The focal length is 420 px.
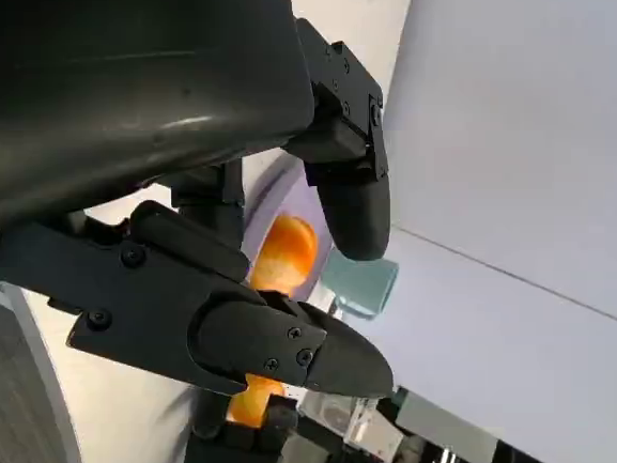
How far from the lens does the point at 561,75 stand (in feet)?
1.608

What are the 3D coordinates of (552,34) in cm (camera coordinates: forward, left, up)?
(47.9, -28.3, 23.0)

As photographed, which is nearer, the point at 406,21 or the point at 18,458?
the point at 406,21

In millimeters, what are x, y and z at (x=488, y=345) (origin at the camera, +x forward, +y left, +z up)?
(718, -311, -200)

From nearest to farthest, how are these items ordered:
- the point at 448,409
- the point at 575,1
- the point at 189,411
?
the point at 189,411
the point at 575,1
the point at 448,409

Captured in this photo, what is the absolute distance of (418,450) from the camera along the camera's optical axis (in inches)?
132.03

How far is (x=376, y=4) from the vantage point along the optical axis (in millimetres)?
446

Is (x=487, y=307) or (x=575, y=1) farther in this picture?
(x=487, y=307)

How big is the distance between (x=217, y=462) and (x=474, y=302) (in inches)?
19.26

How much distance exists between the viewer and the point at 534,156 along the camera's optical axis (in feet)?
1.788

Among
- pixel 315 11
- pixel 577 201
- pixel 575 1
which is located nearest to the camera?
pixel 315 11

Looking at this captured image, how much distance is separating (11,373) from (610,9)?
1.371 metres

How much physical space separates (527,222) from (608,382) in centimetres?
28.7

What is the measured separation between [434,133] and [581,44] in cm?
20.2

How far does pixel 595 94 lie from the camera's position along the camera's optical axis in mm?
479

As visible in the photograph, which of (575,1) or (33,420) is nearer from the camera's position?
(575,1)

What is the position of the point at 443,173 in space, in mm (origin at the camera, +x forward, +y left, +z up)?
(628, -202, 87)

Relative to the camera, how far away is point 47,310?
7.78 inches

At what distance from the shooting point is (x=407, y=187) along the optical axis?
2.205 feet

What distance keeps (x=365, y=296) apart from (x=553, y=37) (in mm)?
395

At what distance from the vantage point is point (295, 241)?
38.0 cm

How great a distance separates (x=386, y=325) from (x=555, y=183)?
42.4 cm

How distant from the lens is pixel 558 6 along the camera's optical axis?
0.464m
